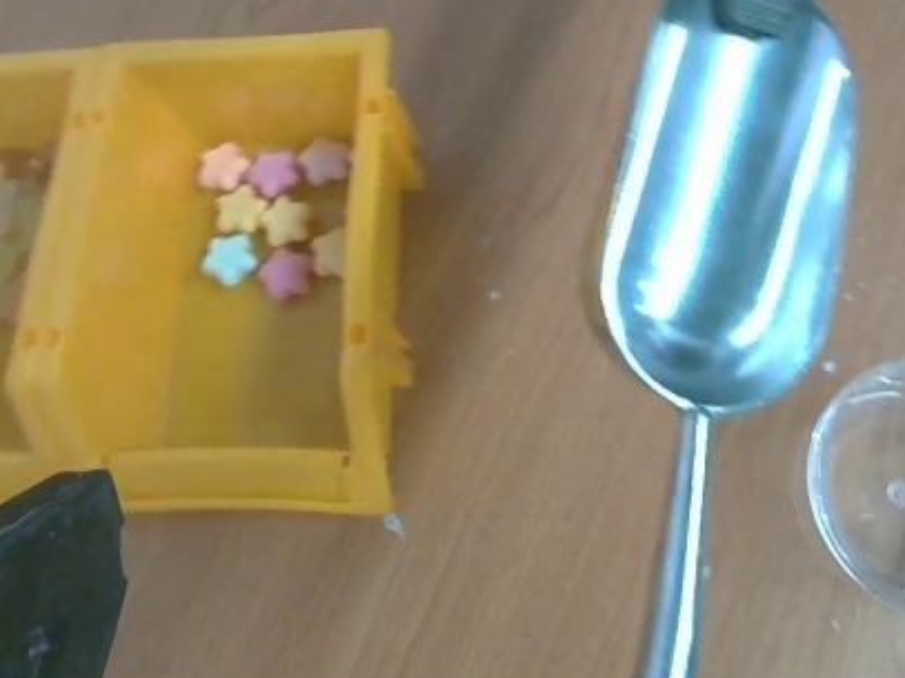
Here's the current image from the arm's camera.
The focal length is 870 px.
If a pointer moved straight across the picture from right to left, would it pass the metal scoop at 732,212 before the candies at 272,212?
yes
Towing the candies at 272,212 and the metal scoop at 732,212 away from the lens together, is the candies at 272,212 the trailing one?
no
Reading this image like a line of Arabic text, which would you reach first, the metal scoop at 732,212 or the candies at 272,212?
the metal scoop
